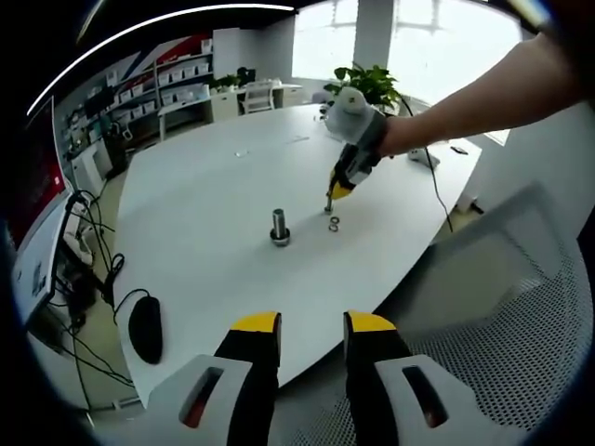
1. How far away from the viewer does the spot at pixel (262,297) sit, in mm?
The camera is 276 mm from the spot at pixel (262,297).
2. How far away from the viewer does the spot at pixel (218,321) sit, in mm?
The camera is 240 mm from the spot at pixel (218,321).
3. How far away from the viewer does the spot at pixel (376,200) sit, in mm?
The camera is 460 mm from the spot at pixel (376,200).
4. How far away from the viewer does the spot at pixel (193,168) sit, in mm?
The camera is 547 mm from the spot at pixel (193,168).
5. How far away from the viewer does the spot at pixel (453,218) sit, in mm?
The camera is 1681 mm from the spot at pixel (453,218).
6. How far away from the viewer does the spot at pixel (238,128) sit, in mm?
The camera is 829 mm from the spot at pixel (238,128).
